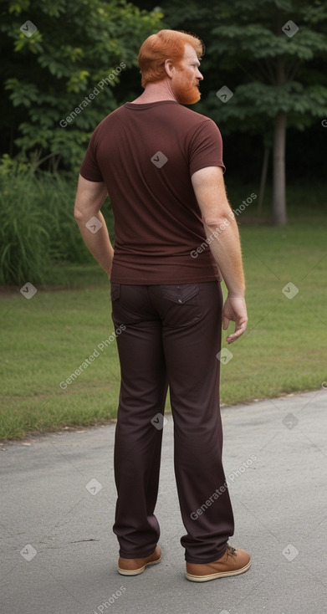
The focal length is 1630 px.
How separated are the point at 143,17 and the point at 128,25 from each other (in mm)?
1061

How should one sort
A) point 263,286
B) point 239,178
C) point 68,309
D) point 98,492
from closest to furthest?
point 98,492 < point 68,309 < point 263,286 < point 239,178

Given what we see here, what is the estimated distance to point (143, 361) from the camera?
6503 mm

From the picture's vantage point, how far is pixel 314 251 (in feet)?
106

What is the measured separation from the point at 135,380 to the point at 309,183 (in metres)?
49.6

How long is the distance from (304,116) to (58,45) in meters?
14.8

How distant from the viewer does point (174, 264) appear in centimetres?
628

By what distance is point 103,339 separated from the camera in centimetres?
1653

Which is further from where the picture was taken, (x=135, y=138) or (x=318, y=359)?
(x=318, y=359)

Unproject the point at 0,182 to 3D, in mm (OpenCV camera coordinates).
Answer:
(-2255, -1717, 22506)

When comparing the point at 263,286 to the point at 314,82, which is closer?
the point at 263,286

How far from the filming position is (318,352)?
15.5 metres

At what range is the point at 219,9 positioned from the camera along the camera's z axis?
3974cm

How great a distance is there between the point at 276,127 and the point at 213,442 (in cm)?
3633

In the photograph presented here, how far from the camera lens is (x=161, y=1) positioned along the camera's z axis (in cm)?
4660

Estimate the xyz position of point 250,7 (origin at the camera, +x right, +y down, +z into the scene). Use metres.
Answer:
(2.06, -7.07, 38.51)

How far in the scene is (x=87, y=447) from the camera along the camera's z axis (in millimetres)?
9876

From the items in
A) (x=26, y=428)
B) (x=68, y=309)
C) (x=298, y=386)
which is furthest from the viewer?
(x=68, y=309)

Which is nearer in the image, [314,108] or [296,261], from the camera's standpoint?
[296,261]

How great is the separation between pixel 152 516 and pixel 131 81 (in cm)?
3851

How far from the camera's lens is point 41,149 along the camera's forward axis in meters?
28.8

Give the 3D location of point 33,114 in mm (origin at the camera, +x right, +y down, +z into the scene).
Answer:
(-2335, -3450, 29130)

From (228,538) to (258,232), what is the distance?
106ft
